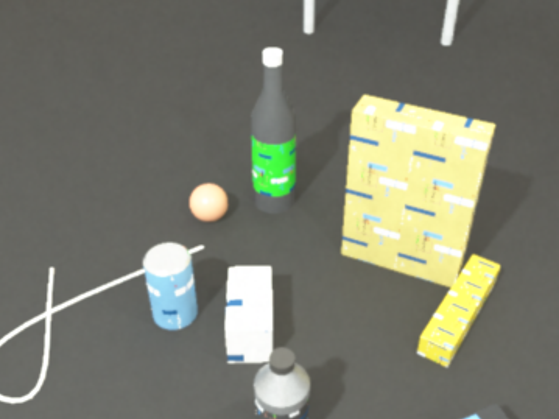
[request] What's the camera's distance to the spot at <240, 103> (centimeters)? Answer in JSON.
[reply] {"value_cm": 150.6}
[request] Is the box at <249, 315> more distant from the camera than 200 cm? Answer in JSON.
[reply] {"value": false}
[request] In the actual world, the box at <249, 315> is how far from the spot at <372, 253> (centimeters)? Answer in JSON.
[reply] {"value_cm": 26.8}
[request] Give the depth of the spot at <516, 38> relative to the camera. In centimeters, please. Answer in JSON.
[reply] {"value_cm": 178.7}
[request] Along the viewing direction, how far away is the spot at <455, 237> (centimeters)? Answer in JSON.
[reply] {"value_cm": 98.5}
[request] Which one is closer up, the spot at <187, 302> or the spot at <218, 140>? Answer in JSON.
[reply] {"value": "spot at <187, 302>"}
